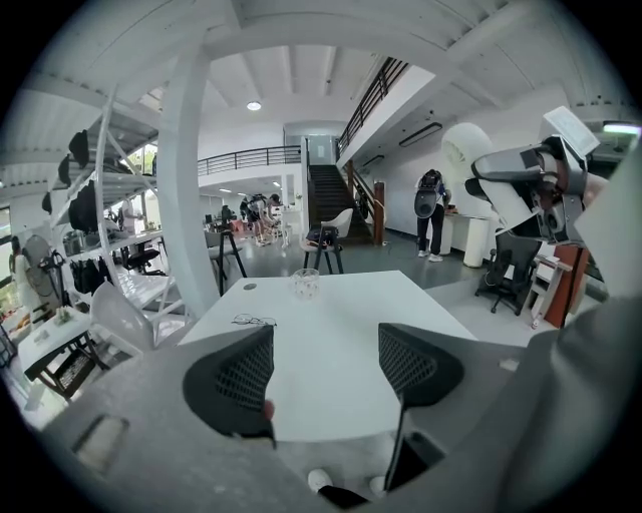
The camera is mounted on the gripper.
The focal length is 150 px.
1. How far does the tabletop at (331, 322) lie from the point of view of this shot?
1.3 ft
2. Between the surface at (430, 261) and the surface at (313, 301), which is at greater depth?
the surface at (430, 261)
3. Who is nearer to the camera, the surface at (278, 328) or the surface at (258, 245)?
the surface at (278, 328)
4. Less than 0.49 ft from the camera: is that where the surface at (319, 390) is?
no
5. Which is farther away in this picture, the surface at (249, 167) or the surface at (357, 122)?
the surface at (249, 167)
